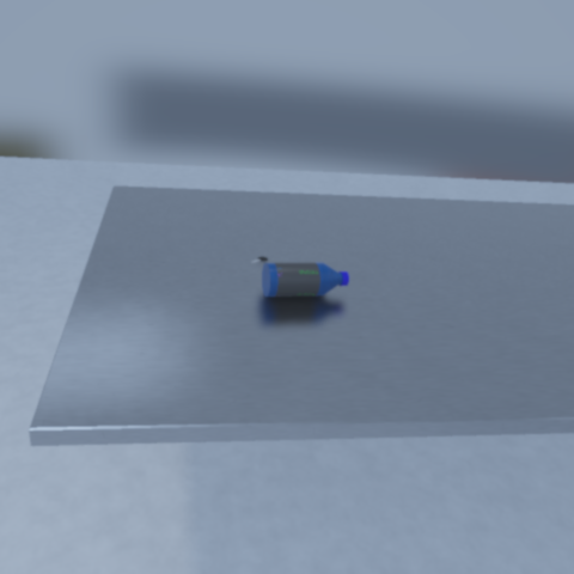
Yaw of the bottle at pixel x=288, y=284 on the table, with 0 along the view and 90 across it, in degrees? 71
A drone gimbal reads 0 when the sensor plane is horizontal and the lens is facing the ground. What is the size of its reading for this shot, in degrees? 65
